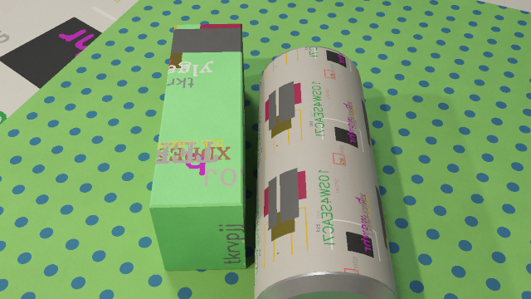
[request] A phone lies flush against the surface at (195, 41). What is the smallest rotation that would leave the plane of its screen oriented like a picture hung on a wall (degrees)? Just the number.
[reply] 90
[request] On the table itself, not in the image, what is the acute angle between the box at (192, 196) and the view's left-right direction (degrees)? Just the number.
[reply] 88
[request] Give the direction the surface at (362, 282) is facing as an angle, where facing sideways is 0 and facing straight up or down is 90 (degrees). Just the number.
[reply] 40
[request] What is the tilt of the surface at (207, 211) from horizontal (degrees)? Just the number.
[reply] 90
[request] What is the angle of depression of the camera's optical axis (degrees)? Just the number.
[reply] 47
